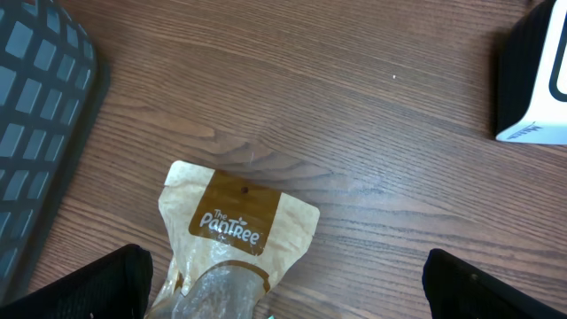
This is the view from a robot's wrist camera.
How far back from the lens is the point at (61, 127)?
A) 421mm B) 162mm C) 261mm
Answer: C
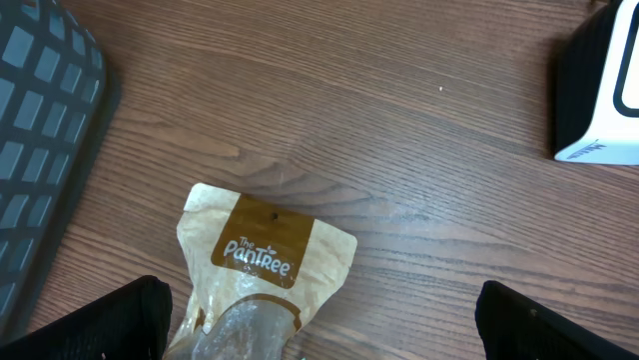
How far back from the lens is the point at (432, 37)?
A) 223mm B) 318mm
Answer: B
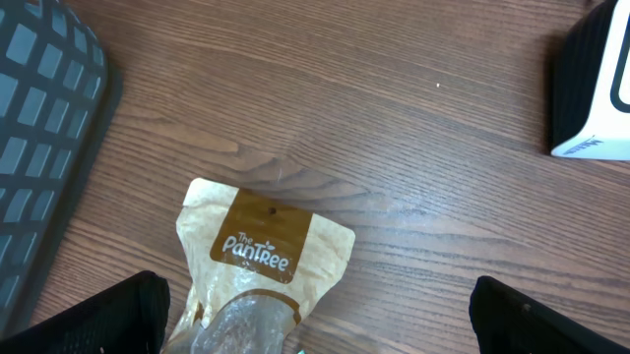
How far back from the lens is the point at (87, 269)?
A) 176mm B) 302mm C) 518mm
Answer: B
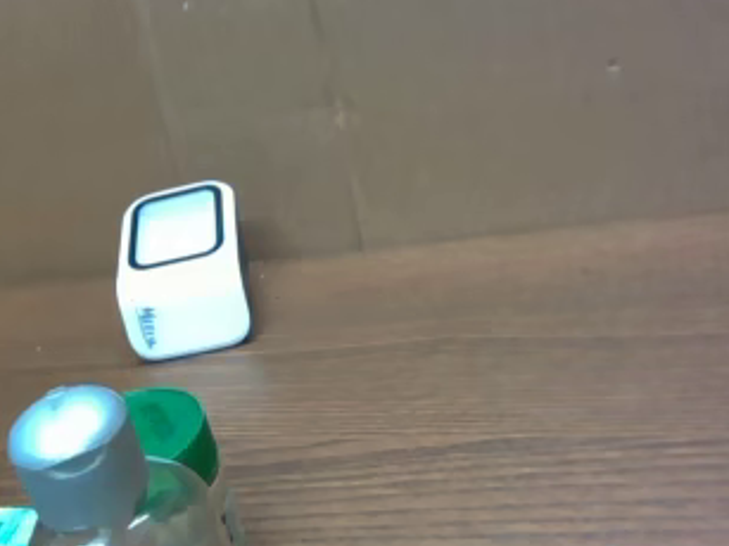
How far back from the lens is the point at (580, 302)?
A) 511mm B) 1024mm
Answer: A
